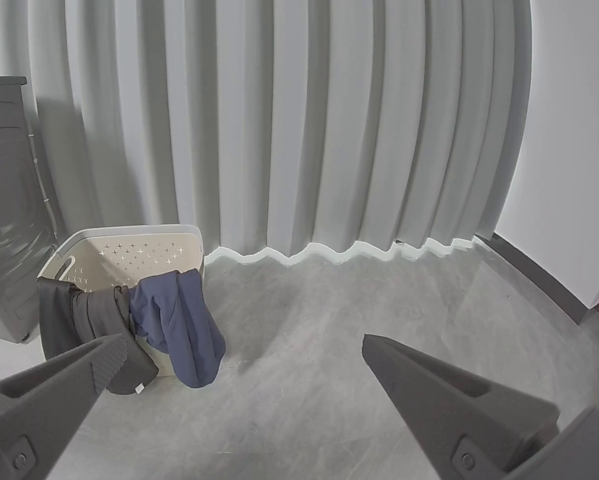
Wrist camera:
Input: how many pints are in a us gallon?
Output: there are 8 pints in a us gallon.
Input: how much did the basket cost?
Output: i can't tell the basket's price from the photo.
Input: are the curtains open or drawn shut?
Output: drawn shut
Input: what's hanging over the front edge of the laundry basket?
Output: dark grey and blue clothes
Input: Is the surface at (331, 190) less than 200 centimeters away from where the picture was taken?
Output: yep
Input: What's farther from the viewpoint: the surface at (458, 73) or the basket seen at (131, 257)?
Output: Out of the surface at (458, 73) and the basket seen at (131, 257), the one further from the camera is the surface at (458, 73).
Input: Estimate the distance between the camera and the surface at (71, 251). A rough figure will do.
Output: The estimated depth of the surface at (71, 251) from the camera is 50 centimeters.
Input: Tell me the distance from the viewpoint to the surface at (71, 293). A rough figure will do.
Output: The surface at (71, 293) appears at a camera distance of 37 centimeters.
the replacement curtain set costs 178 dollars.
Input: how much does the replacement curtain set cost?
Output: 178 dollars
